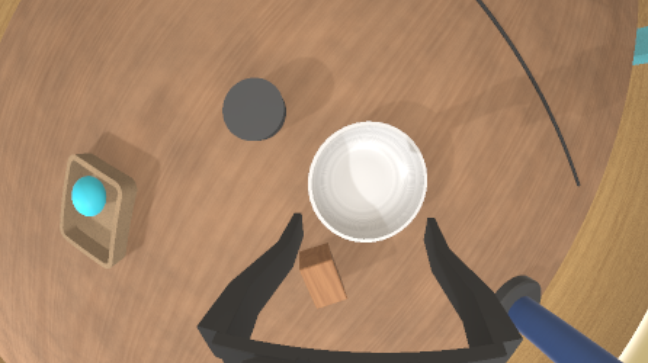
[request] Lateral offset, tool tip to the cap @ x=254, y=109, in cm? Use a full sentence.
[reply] The lateral shift required before the jaws line up with the cap @ x=254, y=109 is 8.6 cm left.
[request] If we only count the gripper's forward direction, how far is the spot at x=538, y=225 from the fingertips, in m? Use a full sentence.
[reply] Measured along the approach axis, the fingertips are short of the spot at x=538, y=225 by 0.133 m.
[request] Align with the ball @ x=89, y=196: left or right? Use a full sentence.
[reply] Horizontally, the ball @ x=89, y=196 is offset from the gripper to the left.
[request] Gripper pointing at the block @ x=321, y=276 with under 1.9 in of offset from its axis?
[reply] No
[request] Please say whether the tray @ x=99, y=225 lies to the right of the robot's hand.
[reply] No
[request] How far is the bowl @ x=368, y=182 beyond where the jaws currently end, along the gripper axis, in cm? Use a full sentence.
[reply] The along-axis distance from the fingertips to the bowl @ x=368, y=182 works out to 9.7 cm.
